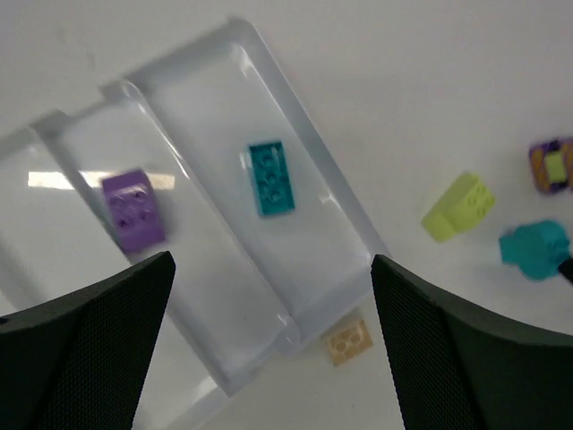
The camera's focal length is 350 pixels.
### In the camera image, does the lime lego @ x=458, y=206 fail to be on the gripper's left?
yes

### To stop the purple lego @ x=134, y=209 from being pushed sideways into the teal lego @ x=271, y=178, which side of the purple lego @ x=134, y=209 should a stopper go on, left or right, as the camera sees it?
right

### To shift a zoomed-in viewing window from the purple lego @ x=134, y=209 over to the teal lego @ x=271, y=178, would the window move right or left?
right

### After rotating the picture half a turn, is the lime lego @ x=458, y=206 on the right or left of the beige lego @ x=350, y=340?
left

